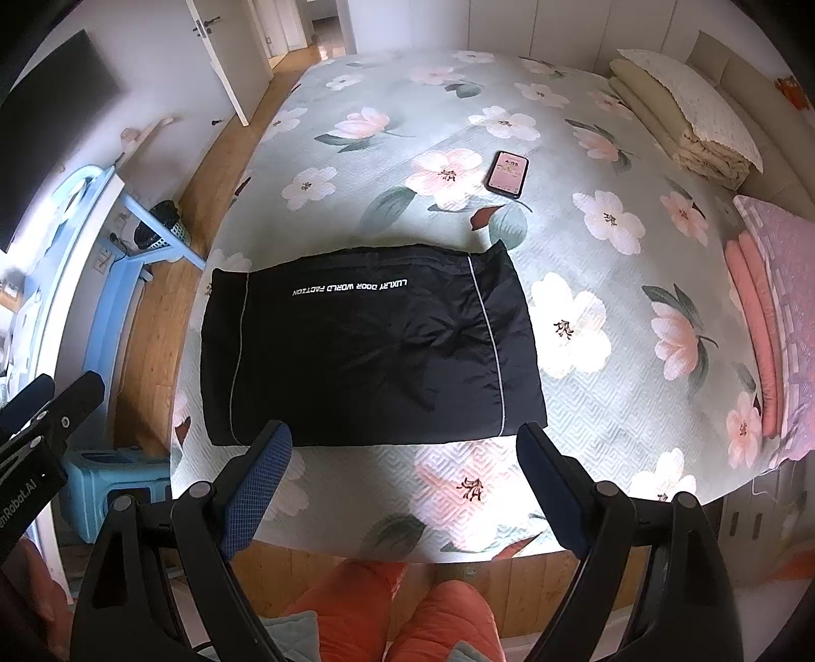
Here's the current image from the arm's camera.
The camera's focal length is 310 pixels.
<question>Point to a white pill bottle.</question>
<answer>Can't see any white pill bottle.</answer>
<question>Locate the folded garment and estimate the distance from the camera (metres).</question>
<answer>367,347, 0.431 m</answer>
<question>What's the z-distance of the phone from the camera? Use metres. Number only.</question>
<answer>0.623</answer>
